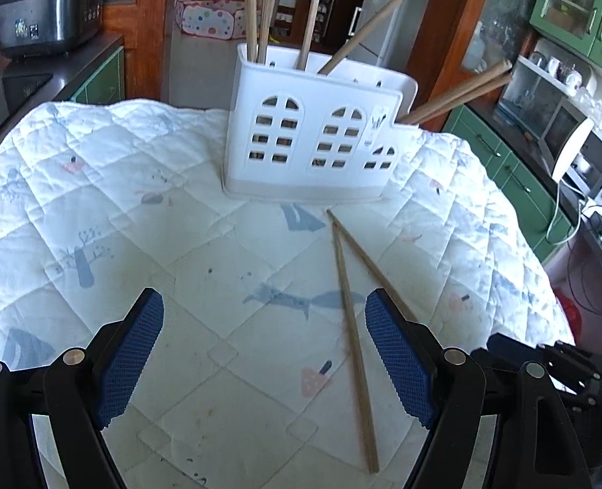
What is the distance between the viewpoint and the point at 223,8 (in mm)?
2936

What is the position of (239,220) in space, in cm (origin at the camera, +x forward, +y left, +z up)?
(29.5, 5.9, 2.3)

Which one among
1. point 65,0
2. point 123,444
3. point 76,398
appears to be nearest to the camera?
point 76,398

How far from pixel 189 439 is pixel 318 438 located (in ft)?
0.28

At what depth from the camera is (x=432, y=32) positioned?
1.07 m

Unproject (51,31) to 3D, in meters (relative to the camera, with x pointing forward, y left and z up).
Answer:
(0.433, 0.590, 0.500)

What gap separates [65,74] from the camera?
0.45 metres

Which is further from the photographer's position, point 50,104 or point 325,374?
point 50,104

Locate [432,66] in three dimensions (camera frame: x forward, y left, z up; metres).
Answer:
(1.113, -0.599, 0.746)

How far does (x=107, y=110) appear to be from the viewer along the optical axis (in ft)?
1.17

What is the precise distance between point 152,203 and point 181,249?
6.5 cm

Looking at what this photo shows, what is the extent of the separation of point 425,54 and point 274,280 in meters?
1.37

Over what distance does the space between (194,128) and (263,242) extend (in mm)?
203

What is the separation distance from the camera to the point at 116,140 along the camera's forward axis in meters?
0.32

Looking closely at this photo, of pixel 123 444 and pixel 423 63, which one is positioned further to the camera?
pixel 423 63

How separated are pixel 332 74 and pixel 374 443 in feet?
1.09

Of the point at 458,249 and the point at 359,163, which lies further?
the point at 458,249

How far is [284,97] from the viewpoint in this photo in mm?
236

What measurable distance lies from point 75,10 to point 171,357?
820mm

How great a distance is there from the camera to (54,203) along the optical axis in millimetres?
238

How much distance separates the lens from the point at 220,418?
18.0cm

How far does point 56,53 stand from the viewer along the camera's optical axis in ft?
1.62

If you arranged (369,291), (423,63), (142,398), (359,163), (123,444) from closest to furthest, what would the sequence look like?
(123,444)
(142,398)
(369,291)
(359,163)
(423,63)
